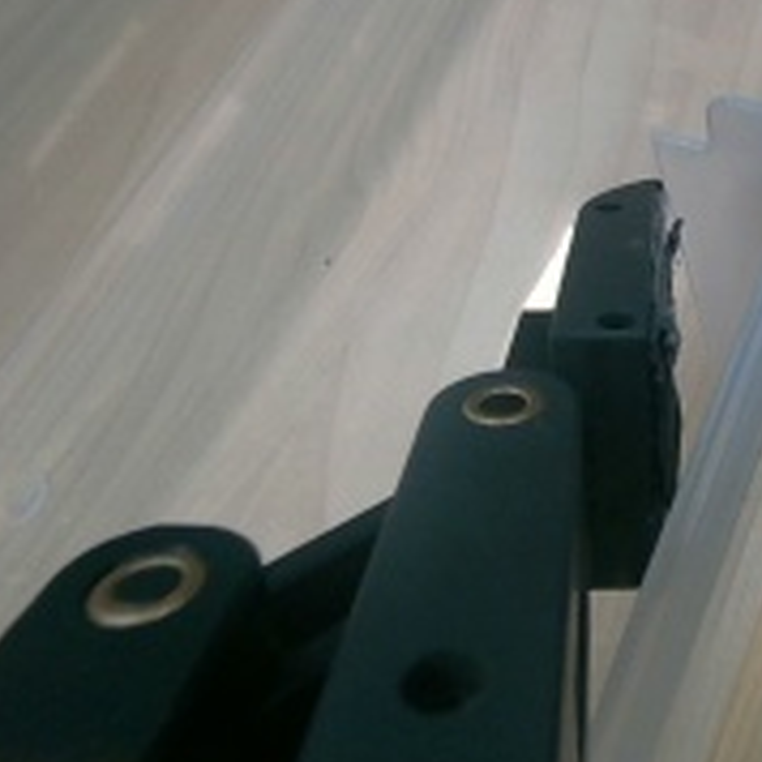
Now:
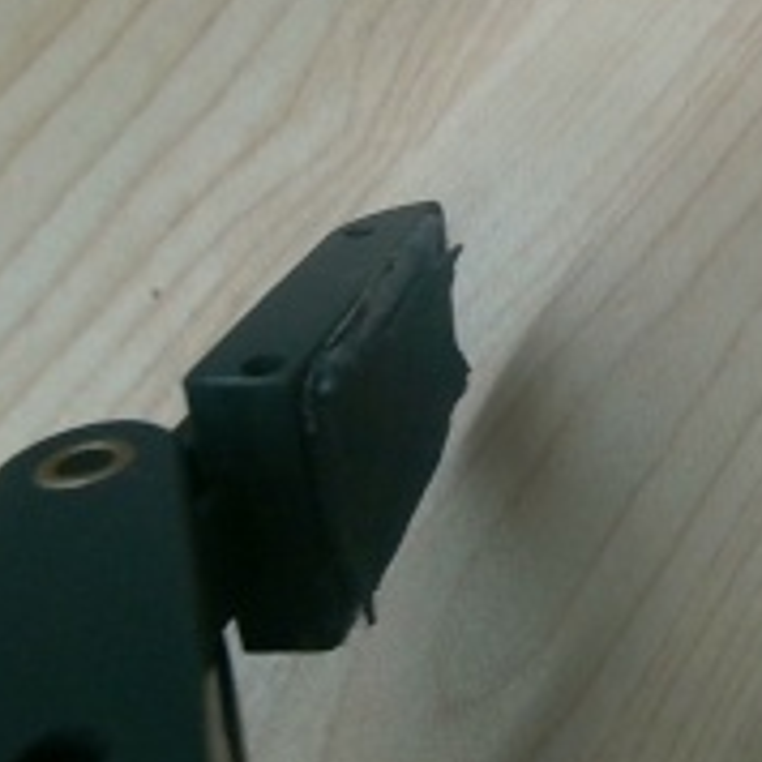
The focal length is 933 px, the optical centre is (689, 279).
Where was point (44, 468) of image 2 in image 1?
on the gripper
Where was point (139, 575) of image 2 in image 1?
on the gripper
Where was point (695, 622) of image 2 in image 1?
out of view
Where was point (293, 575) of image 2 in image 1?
on the gripper
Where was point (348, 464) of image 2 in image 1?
on the gripper
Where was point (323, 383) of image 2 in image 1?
on the gripper
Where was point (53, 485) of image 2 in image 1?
on the gripper
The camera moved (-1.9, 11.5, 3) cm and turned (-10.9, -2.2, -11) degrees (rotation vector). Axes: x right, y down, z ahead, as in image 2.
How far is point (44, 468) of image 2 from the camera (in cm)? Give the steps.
Same point in image 1: it moves with the camera, so can't triangulate
Depth by eye ~ 6.4 cm
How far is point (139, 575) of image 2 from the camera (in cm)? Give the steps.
Same point in image 1: it moves with the camera, so can't triangulate
Depth by eye ~ 5.5 cm
